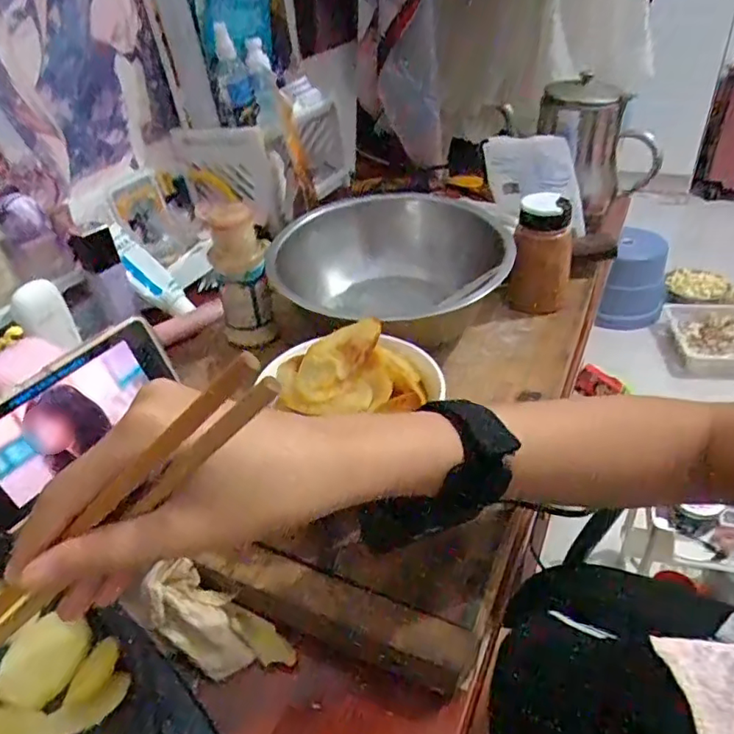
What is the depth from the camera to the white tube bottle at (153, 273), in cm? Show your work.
Edges: (108, 227), (192, 311)
Actual span across the view: about 13.1 cm
Span in pixels = sqrt((192 - 108)^2 + (311 - 227)^2) = 119 px
Focal length: about 560 px
Distance = focal length * actual span / span in pixels = 560 * 13.1 / 119 = 61.6 cm
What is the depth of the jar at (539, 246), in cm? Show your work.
Edges: (550, 192), (534, 315)
Actual span across the view: about 11.8 cm
Span in pixels = sqrt((550 - 534)^2 + (315 - 192)^2) = 124 px
Distance = focal length * actual span / span in pixels = 560 * 11.8 / 124 = 53.3 cm
